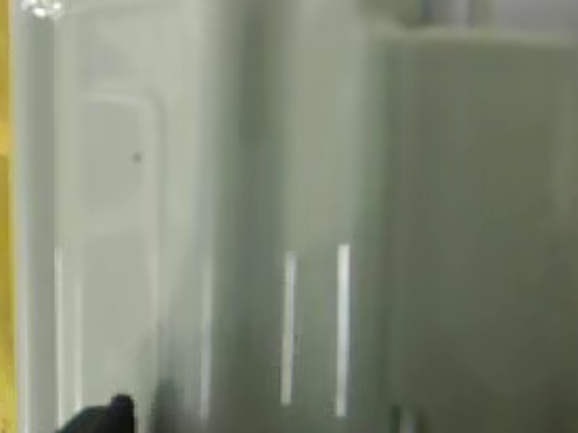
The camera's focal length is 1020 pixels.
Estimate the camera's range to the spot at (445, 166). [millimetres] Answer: The camera is 86 mm from the spot at (445, 166).
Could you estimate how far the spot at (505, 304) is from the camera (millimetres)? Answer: Its depth is about 91 mm.
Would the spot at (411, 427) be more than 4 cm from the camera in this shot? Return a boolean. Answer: true
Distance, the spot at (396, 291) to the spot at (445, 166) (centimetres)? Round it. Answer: Straight line: 1 cm.
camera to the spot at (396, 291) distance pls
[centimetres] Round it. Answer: Looks like 9 cm.
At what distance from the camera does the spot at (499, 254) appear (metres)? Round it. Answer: About 0.09 m.
